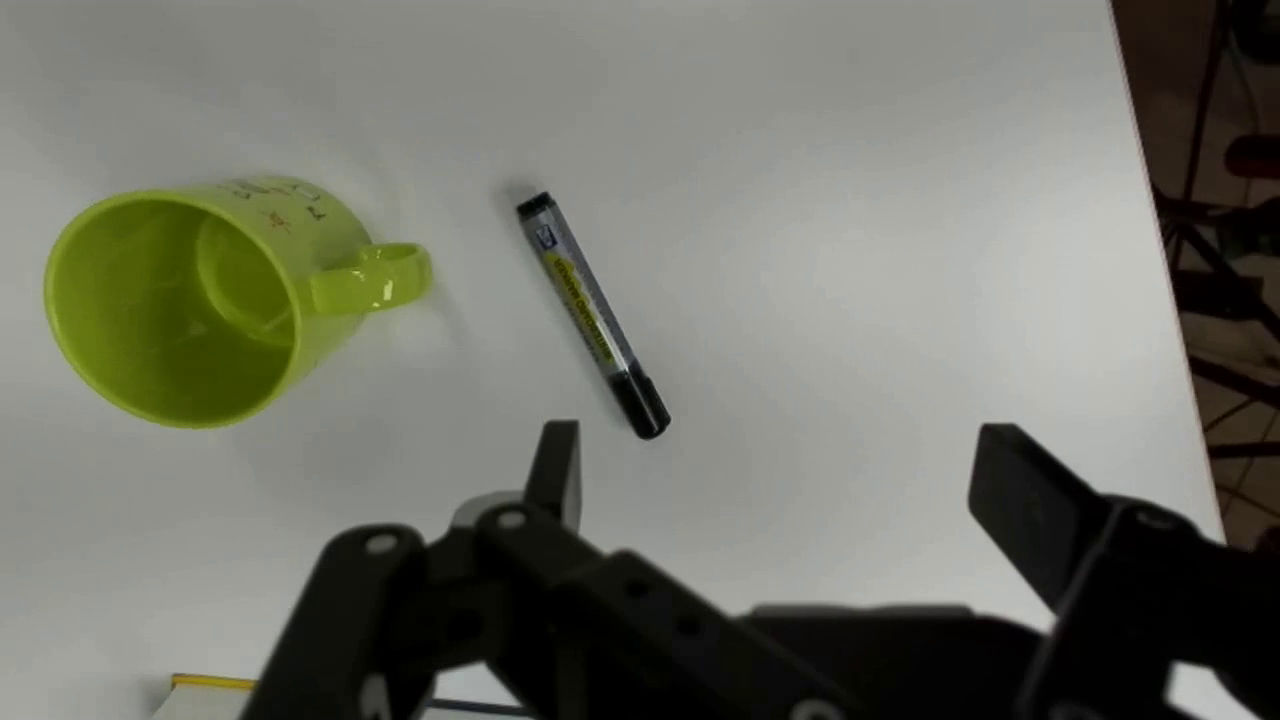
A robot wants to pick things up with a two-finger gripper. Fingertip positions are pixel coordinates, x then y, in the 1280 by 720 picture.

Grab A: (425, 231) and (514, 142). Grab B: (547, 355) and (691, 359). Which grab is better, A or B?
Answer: B

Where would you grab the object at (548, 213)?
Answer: [[561, 336], [633, 299]]

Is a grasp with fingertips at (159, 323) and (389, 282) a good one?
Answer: No

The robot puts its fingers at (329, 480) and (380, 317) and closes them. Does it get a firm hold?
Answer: No

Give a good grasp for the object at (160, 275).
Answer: [[268, 183], [279, 411]]

